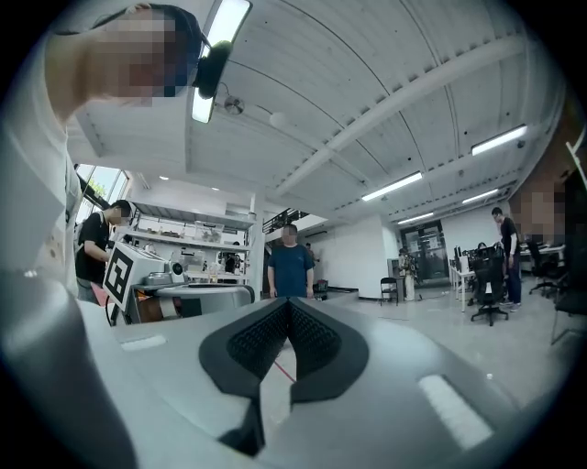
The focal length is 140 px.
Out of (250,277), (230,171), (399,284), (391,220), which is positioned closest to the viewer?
(250,277)

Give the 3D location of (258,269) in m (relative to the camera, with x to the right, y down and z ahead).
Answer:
(-0.581, 0.648, 2.269)

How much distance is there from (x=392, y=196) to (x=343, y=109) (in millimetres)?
2864

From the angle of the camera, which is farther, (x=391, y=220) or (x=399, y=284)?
(x=391, y=220)

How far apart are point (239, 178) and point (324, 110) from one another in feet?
6.572

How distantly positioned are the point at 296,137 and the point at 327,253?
4656mm

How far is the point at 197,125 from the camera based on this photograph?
1382 mm

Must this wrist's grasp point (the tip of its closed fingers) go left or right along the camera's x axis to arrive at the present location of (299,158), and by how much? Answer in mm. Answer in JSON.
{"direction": "right", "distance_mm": 127}

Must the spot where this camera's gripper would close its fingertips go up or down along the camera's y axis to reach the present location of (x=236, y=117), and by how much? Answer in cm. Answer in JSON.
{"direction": "up", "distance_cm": 150.8}

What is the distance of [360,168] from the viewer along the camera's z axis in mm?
2312

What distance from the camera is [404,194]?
304.9 centimetres

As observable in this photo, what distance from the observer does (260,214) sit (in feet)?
8.861

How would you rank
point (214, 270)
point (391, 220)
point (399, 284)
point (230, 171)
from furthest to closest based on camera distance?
point (391, 220) → point (399, 284) → point (230, 171) → point (214, 270)

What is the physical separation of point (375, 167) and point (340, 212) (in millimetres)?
2073

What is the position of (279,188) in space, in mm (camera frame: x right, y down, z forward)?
(-288, -956, 2951)

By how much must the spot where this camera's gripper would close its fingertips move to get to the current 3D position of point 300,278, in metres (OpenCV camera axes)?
(0.108, 0.546, 1.592)

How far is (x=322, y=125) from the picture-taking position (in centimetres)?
156.0

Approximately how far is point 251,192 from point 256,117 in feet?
5.054

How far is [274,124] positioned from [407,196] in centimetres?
385.4

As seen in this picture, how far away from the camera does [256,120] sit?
1468 mm

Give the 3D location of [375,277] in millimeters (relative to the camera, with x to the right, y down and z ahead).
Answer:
(2646, 1449, 3910)

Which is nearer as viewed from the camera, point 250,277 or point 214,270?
point 214,270

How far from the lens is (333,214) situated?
4271mm

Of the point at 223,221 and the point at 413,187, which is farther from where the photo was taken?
the point at 413,187

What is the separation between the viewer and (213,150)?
1.886 meters

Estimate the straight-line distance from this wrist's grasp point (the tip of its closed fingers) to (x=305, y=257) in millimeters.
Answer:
1759

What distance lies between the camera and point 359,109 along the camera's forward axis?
125.7 cm
